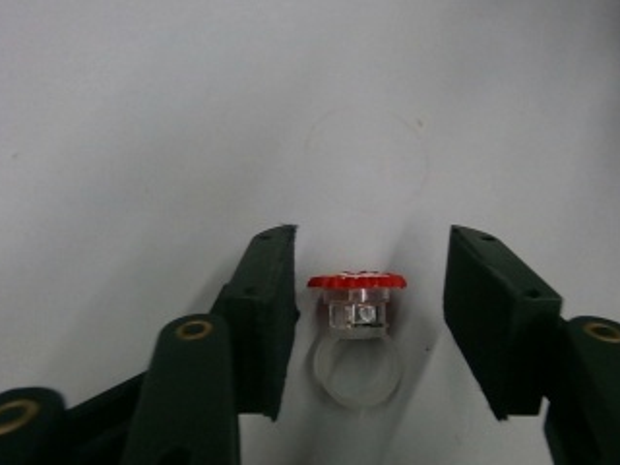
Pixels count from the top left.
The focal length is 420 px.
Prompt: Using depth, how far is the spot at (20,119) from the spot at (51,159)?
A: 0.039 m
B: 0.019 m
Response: B

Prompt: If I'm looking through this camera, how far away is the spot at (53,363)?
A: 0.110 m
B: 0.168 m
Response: A

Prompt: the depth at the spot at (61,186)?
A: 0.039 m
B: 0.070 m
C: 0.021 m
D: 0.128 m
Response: D

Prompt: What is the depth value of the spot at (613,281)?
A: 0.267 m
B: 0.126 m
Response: B

